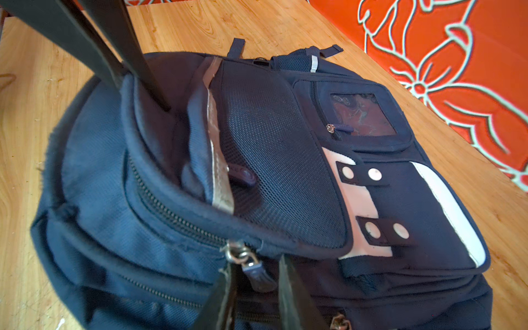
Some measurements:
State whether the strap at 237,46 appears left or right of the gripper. left
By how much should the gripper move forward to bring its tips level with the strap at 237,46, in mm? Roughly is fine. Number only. 414
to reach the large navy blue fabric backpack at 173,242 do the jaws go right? no
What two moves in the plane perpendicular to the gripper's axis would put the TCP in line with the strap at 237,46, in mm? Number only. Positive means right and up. (-40, 112)
